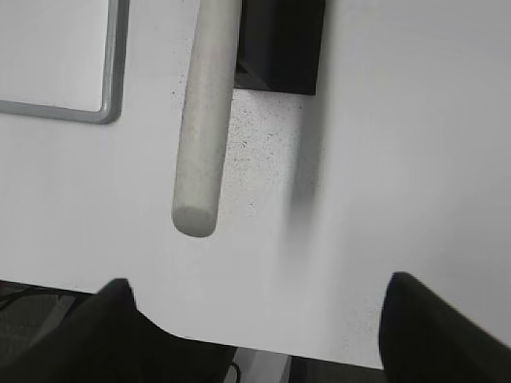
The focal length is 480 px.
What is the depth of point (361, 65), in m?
0.314
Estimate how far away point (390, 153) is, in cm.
32.0
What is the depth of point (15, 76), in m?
0.336
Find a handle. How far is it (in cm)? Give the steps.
Location: (203, 135)
Endpoints: (182, 114), (229, 120)
Apparent size = √((229 − 182)² + (120 − 114)²) = 47 px
True size ≈ 1.8 cm
Distance from the camera = focal length × true size / apparent size = 480 × 1.8 / 47 = 18.4 cm
